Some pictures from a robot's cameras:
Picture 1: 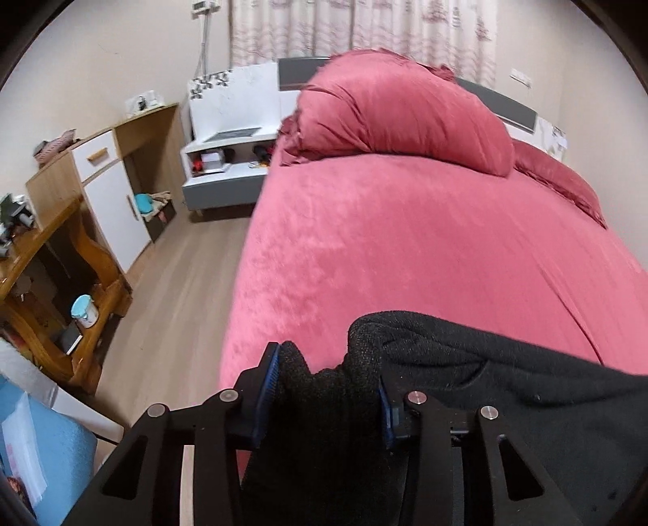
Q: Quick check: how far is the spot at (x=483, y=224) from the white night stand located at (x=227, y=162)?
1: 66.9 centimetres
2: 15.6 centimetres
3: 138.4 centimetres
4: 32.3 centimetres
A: 3
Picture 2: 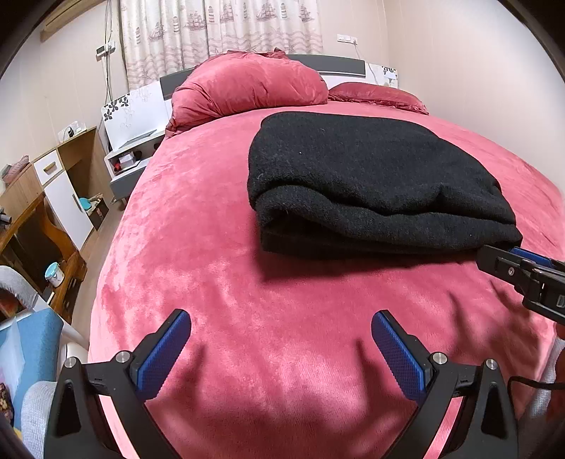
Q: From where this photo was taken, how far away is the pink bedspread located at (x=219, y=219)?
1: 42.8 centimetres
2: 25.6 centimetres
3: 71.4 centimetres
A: 2
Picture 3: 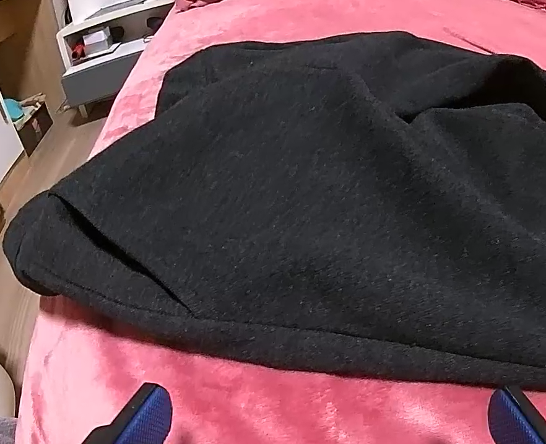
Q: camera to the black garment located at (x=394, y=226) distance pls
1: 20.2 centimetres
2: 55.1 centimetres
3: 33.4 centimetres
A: 1
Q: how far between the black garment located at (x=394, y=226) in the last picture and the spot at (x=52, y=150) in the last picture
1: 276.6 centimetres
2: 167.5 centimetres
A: 2
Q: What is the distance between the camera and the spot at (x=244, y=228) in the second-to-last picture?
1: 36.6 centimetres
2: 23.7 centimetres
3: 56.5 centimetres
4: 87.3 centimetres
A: 2
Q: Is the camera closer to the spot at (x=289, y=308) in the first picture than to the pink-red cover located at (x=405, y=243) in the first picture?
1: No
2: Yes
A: 2
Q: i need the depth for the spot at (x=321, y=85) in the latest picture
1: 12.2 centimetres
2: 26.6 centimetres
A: 2
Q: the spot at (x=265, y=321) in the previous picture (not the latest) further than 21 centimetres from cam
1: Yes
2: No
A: 2
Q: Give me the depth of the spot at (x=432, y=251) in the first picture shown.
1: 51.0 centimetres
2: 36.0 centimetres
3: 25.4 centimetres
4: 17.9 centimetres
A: 2
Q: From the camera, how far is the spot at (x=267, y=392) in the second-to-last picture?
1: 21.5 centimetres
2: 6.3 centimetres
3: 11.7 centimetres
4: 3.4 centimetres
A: 3
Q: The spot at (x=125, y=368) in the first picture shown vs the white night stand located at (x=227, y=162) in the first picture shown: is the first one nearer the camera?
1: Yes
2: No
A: 1
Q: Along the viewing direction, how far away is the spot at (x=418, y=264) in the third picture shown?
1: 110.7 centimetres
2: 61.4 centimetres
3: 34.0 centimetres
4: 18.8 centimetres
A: 4
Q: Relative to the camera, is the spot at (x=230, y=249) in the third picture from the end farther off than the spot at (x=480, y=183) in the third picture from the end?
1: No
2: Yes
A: 2
